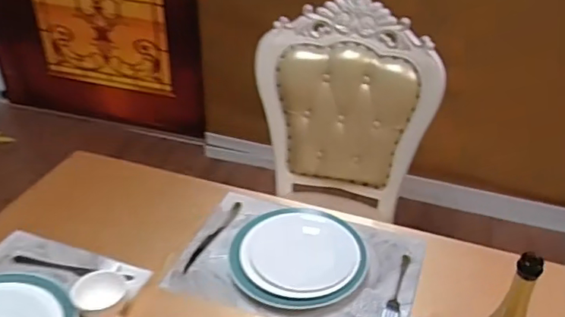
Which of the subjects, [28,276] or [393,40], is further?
[393,40]

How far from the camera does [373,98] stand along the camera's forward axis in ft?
5.255

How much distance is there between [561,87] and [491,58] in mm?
260

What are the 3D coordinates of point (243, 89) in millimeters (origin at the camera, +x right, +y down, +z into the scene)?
(-166, -317, 2604)

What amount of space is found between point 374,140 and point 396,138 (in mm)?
68

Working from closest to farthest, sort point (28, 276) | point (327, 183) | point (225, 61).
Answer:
point (28, 276)
point (327, 183)
point (225, 61)

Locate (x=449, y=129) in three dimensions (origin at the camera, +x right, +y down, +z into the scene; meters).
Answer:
(0.638, -0.109, 2.023)

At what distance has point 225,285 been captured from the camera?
103.5 cm

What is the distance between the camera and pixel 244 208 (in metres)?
1.230

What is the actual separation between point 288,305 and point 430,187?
1128 millimetres

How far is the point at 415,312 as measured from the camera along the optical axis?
3.424 ft

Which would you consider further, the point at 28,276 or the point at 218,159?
the point at 218,159

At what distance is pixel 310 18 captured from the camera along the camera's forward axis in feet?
5.112

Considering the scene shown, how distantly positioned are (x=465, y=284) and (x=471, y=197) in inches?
37.67

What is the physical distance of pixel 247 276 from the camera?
40.73 inches

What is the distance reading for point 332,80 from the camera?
161.4cm

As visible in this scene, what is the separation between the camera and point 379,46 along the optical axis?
61.10 inches

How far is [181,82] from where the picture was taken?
2799 millimetres

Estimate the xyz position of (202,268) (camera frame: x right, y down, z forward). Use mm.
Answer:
(-148, 214, 1078)

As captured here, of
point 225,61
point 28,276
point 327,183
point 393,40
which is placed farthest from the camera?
point 225,61

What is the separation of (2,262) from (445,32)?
1.445 m

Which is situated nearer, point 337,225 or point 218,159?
point 337,225

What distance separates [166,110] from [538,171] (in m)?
1.842
